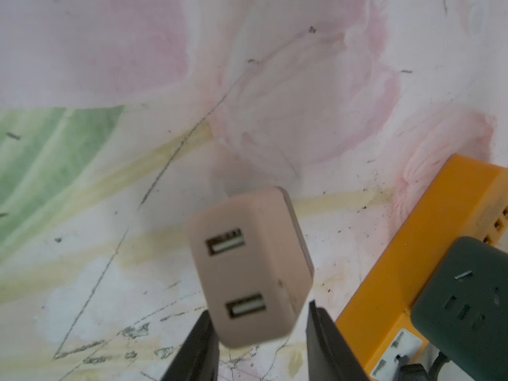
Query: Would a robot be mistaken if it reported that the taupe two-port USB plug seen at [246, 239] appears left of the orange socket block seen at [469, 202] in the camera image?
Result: no
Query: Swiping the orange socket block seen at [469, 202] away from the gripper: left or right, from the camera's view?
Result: right
